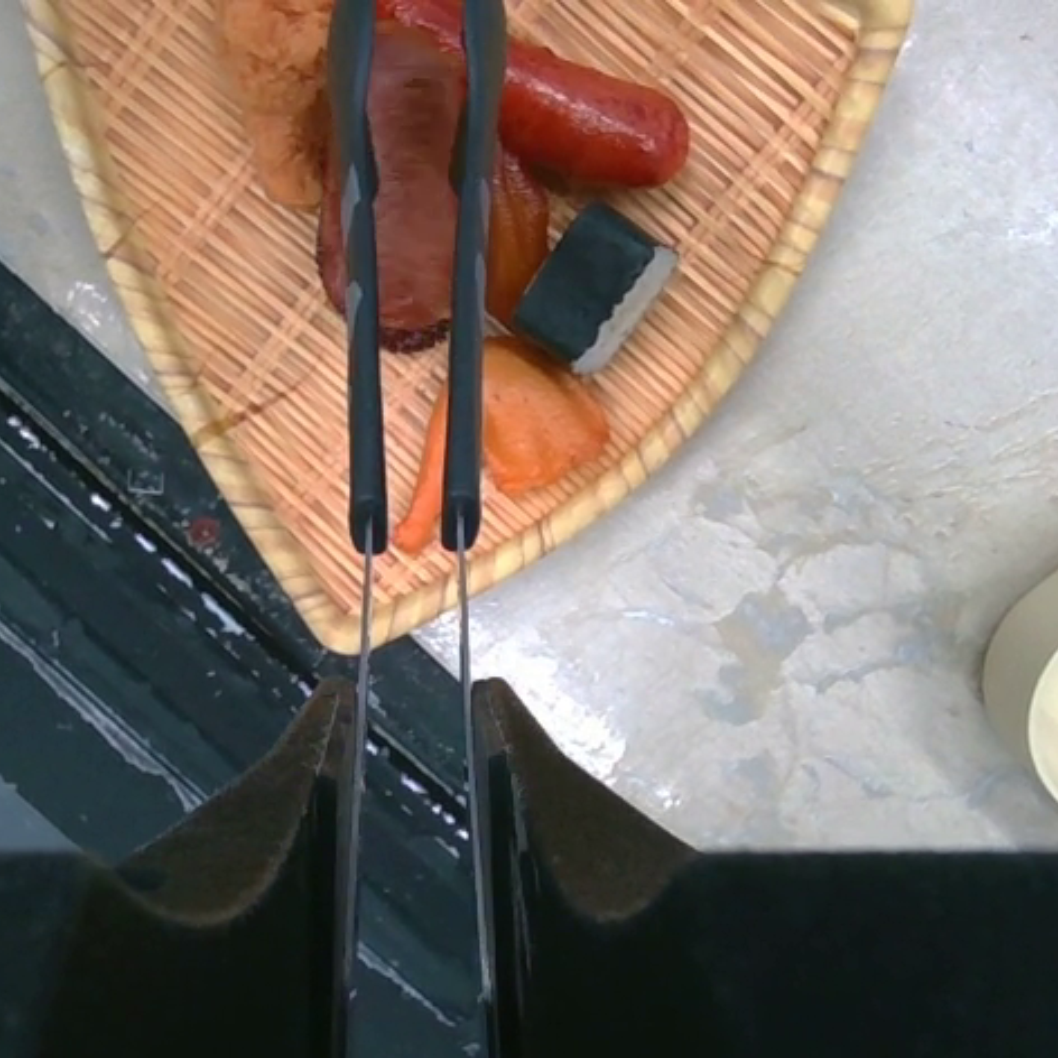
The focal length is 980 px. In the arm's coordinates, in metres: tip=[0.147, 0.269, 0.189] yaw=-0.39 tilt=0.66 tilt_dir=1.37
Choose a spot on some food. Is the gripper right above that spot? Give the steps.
Food: pixel (548, 427)
Going straight down, the gripper lands at: (494, 558)
Offset right in the image ≈ 0.015 m
Offset up in the image ≈ 0.040 m
Image right, in the arm's axes = (cos(yaw), sin(yaw)) = (cos(-0.39), sin(-0.39)) = (0.925, -0.380)
Image up, in the arm's axes = (-sin(yaw), cos(yaw)) = (0.380, 0.925)
Move = offset right × image right + offset up × image up = 0.015 × (0.925, -0.380) + 0.040 × (0.380, 0.925) = (0.029, 0.031) m
New position = tip + move = (0.147, 0.269) + (0.029, 0.031) = (0.176, 0.300) m
Length of the move = √(0.029² + 0.031²) = 0.042 m
Lined up (within 0.02 m)? 0.042 ≥ 0.02, so no
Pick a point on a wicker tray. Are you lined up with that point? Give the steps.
Wicker tray: pixel (772, 66)
Going straight down, the gripper lands at: (494, 558)
Offset right in the image ≈ 0.072 m
Offset up in the image ≈ 0.135 m
Image right, in the arm's axes = (cos(yaw), sin(yaw)) = (cos(-0.39), sin(-0.39)) = (0.925, -0.380)
Image up, in the arm's axes = (-sin(yaw), cos(yaw)) = (0.380, 0.925)
Move = offset right × image right + offset up × image up = 0.072 × (0.925, -0.380) + 0.135 × (0.380, 0.925) = (0.118, 0.098) m
New position = tip + move = (0.147, 0.269) + (0.118, 0.098) = (0.265, 0.367) m
Length of the move = √(0.118² + 0.098²) = 0.153 m
Lined up (within 0.02 m)? 0.153 ≥ 0.02, so no
